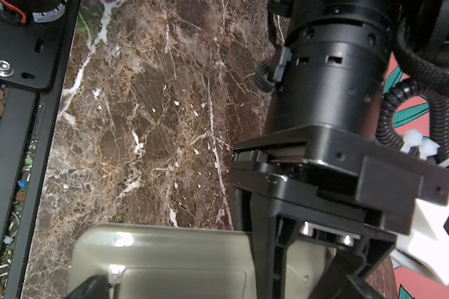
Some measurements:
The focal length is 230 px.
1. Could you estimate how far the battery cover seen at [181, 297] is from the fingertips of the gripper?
The gap is 2.0cm.
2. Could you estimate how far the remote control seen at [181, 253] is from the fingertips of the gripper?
The gap is 2.2cm.
